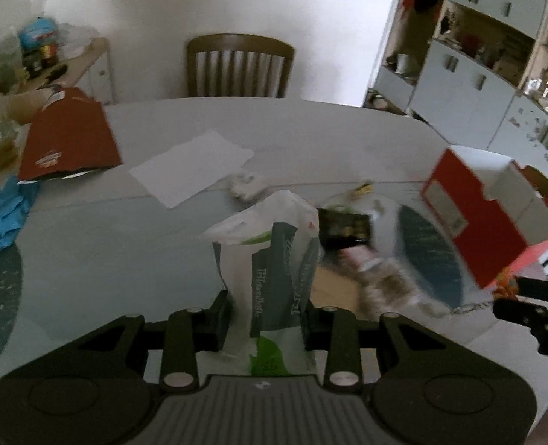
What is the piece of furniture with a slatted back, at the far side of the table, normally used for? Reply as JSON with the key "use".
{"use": "sitting on"}
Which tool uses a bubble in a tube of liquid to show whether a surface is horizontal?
A spirit level
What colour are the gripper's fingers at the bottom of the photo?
Black
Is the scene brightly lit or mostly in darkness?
Brightly lit
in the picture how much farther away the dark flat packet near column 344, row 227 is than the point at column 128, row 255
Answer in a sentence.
Relative to the point at column 128, row 255, the dark flat packet near column 344, row 227 is further back by 4.6 cm.
